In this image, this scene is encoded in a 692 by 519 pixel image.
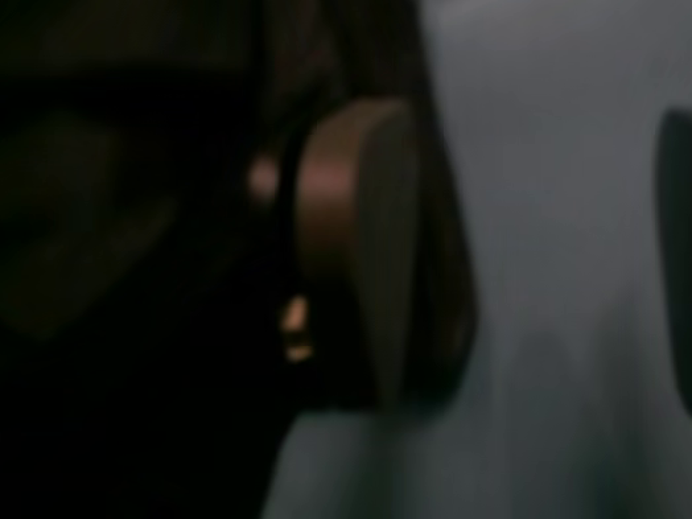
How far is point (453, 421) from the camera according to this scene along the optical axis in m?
0.17

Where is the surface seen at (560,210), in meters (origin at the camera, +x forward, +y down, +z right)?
(0.156, -0.011, 0.048)

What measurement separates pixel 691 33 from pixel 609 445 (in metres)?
0.09

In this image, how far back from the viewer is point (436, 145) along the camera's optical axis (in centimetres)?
17.2

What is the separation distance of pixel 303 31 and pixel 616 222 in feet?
0.30

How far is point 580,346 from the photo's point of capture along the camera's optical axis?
0.15 metres

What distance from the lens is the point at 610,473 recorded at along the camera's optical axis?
0.15 metres

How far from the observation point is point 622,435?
14.9 cm

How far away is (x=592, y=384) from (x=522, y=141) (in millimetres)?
56

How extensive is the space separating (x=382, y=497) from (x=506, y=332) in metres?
0.05

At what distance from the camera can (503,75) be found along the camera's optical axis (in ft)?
0.53

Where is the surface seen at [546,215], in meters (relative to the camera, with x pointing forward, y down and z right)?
(0.158, -0.009, 0.045)

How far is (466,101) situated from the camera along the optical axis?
0.17 m

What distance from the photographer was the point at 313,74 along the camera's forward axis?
0.18 metres

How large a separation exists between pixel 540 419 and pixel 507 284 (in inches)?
1.21

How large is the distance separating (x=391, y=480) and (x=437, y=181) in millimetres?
72

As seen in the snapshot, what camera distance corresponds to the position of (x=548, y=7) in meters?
0.16

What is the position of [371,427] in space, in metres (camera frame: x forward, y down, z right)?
(0.184, 0.040, 0.007)
